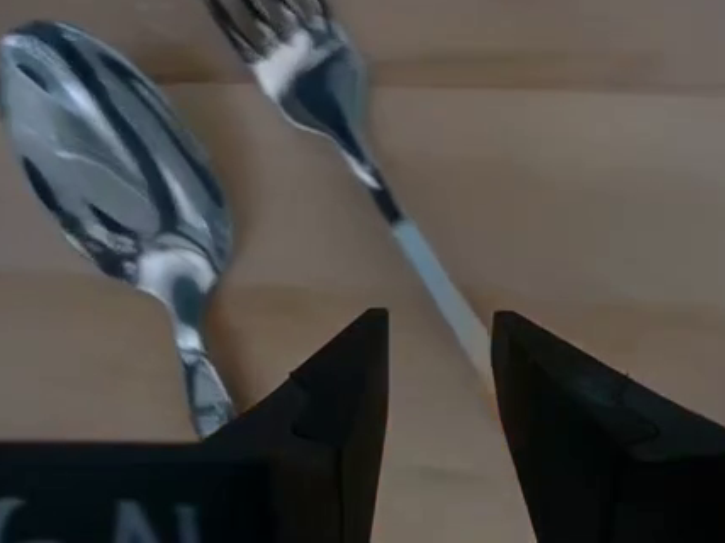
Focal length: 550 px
[request] sideways and vertical correction to aim the gripper at the spoon at pixel column 121, row 170?
Options: 7.0 centimetres to the right; 2.9 centimetres up | 7.0 centimetres to the left; 2.9 centimetres down | 7.0 centimetres to the left; 2.9 centimetres up | 7.0 centimetres to the right; 2.9 centimetres down
[reply] 7.0 centimetres to the left; 2.9 centimetres up
[request] The fork at pixel column 325, row 102 is the target. How far do I shift sideways and vertically to align?
Options: 2.5 centimetres to the right; 4.4 centimetres down | 2.5 centimetres to the left; 4.4 centimetres up | 2.5 centimetres to the left; 4.4 centimetres down | 2.5 centimetres to the right; 4.4 centimetres up
[reply] 2.5 centimetres to the left; 4.4 centimetres up
[request] How much farther forward along the tool axis is the fork at pixel column 325, row 102 than the fingertips? Measure in centimeters.
[reply] 2.3 centimetres
[request] Please estimate how far the spoon at pixel column 121, row 170 lies ahead of the gripper tips along its pointing axis.
Options: 5.4 centimetres | 3.4 centimetres | 2.1 centimetres
[reply] 2.1 centimetres
